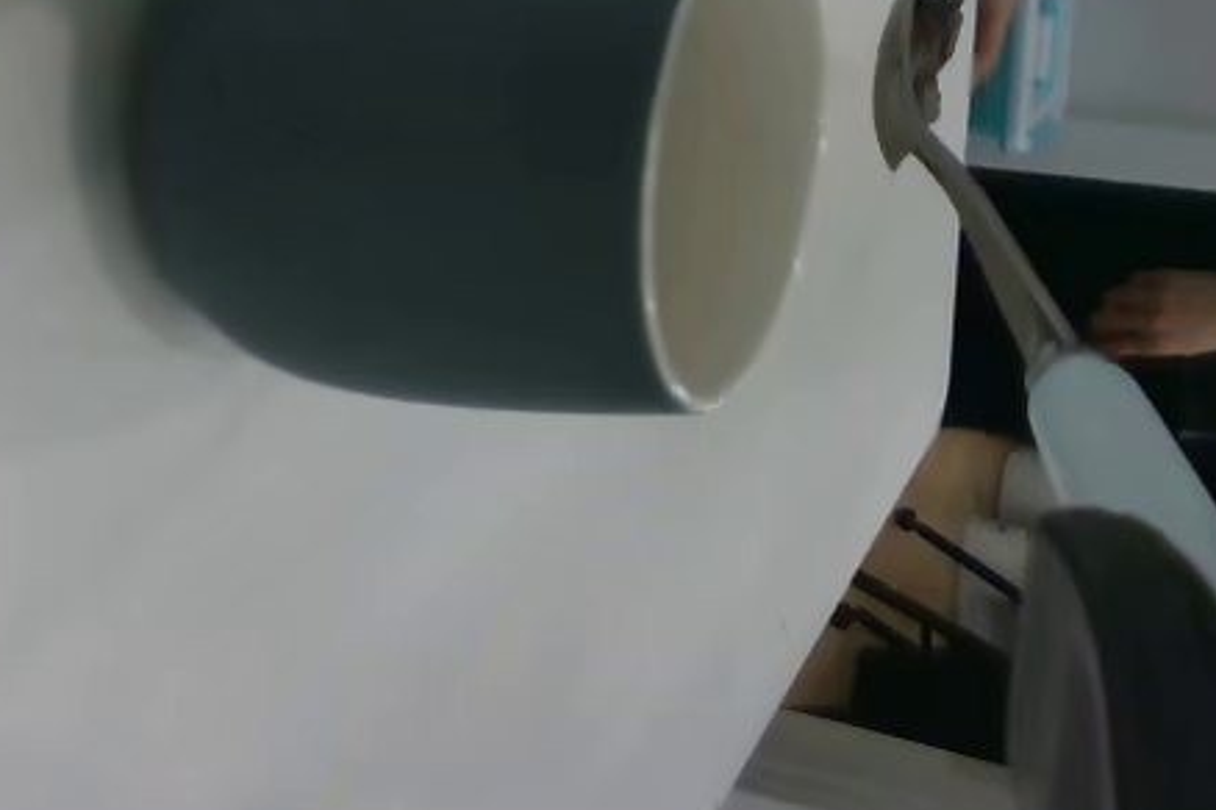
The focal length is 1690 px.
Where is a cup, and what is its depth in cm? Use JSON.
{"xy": [476, 106], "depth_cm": 22.9}
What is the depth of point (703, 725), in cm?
59.7
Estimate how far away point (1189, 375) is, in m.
1.820
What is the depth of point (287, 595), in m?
0.333
